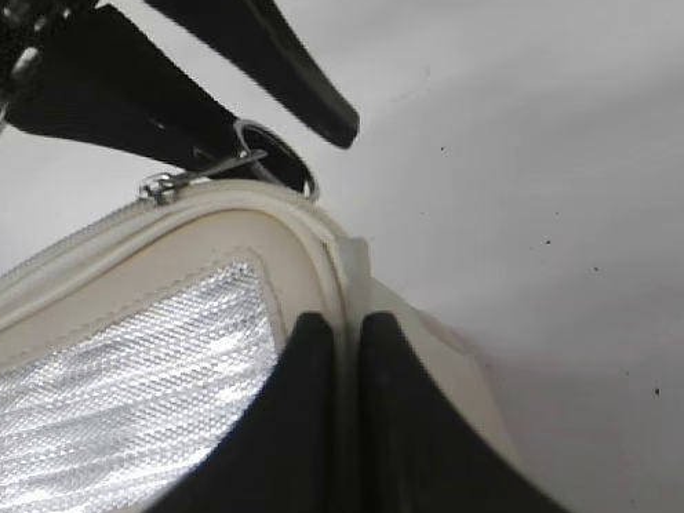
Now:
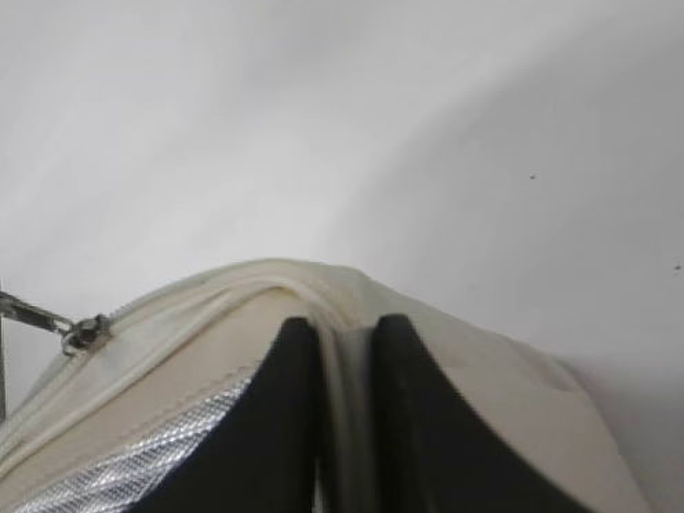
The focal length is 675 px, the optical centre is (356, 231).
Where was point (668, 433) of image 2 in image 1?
[559, 402]
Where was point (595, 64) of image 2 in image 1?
[556, 76]
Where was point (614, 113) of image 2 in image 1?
[564, 123]
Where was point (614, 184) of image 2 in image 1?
[553, 184]
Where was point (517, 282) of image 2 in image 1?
[454, 255]
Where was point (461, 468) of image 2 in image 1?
on the gripper
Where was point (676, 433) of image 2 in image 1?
[566, 402]
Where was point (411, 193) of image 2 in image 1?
[371, 161]
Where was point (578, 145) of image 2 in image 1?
[528, 145]
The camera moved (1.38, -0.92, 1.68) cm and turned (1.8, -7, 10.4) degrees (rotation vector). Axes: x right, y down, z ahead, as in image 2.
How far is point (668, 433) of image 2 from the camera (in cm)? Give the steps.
Same point in image 1: (559, 402)
Lens distortion: small
Corrected for the turn = (559, 402) rotated by (-1.8, 7, -10.4) degrees = (686, 384)
Disparity in y = 384 - 433 = -49 px
Pixels from centre = 384 - 231 = 153 px
Depth = (focal length * move down - pixels from centre * move ahead) / disparity = (675 * (-0.92) - 153 * 1.68) / (-49) = (-621 - 257.04) / (-49) = -878.04 / (-49) = 17.9 cm
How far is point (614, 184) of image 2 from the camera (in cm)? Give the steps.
Same point in image 1: (553, 184)
Lens distortion: small
Corrected for the turn = (553, 184) rotated by (-1.8, 7, -10.4) degrees = (635, 160)
Disparity in y = 160 - 184 = -24 px
Pixels from centre = 160 - 231 = -71 px
Depth = (focal length * move down - pixels from centre * move ahead) / disparity = (675 * (-0.92) - (-71) * 1.68) / (-24) = (-621 - (-119.28)) / (-24) = -501.72 / (-24) = 20.9 cm
